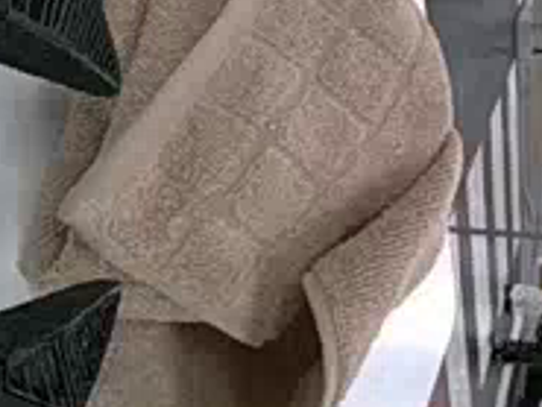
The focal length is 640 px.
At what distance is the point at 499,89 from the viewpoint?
5.468 metres

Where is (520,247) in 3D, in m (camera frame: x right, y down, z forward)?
(2.816, 0.498, 6.897)

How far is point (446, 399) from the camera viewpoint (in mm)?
4734

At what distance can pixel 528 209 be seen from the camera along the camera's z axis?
7.256 metres

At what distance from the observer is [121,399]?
27.6 cm

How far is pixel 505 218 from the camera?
604.6 centimetres

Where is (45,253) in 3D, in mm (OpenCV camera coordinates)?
(-81, 18, 242)

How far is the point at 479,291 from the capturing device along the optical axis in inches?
205.87

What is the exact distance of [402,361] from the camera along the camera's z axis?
2.081 ft

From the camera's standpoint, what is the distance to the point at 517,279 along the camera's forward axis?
7.005 m

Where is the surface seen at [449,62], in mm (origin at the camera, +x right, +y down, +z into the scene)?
(1144, -898, 3921)

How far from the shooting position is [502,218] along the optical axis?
5.832m
